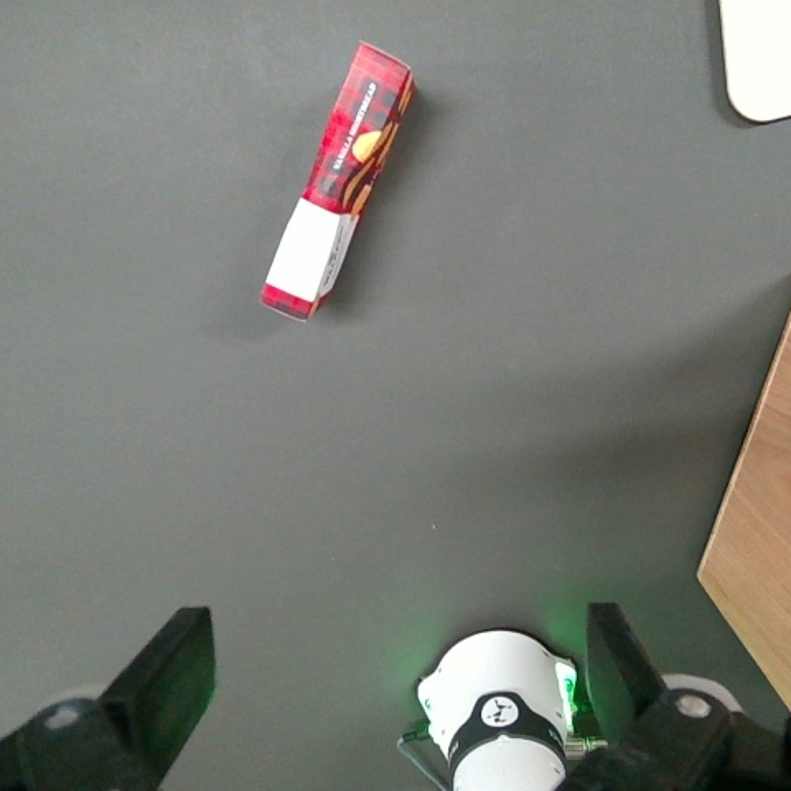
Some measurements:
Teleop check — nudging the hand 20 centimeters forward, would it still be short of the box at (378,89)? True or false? true
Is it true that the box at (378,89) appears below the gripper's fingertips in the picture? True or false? false
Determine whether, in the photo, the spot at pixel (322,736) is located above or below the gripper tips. below
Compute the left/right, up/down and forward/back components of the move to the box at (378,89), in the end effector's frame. left: 3.4 centimeters / up: 23.1 centimeters / forward: 35.2 centimeters
